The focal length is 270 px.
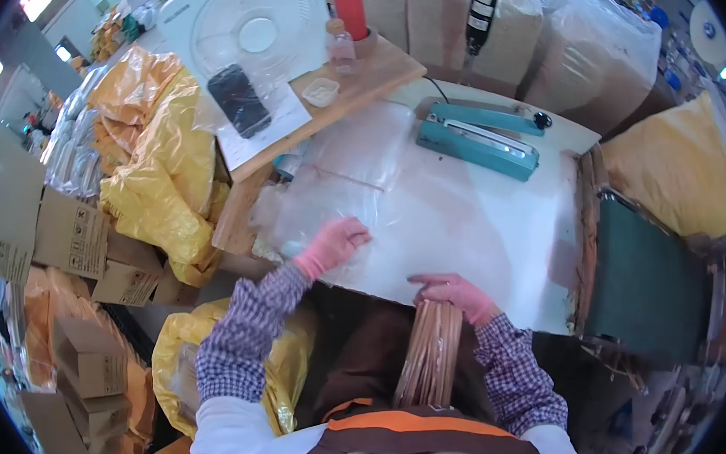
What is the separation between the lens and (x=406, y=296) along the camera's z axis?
1.768 ft

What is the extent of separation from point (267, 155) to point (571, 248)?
30.06 inches

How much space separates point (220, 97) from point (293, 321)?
3.092 ft

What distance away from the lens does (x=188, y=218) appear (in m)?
0.556

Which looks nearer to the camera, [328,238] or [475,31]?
[328,238]

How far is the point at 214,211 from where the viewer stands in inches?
26.76

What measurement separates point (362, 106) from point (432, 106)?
0.164 metres

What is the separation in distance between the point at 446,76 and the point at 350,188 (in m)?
0.704

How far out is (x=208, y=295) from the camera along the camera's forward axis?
1.051m

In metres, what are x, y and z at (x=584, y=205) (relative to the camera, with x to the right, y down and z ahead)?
(0.613, -0.051, 0.539)

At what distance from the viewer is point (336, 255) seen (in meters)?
0.420

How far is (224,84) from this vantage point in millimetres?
409

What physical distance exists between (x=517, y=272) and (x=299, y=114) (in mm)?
611

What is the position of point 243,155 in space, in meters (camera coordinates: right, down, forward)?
(-0.258, -0.150, 0.512)

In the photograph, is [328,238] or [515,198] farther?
[515,198]

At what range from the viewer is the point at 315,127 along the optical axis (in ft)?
1.718

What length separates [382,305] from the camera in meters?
0.591

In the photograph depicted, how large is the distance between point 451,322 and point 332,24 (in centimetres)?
60.3

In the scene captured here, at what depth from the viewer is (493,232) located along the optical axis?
54.8cm

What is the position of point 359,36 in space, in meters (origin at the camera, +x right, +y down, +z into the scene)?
(-0.008, -0.440, 0.498)
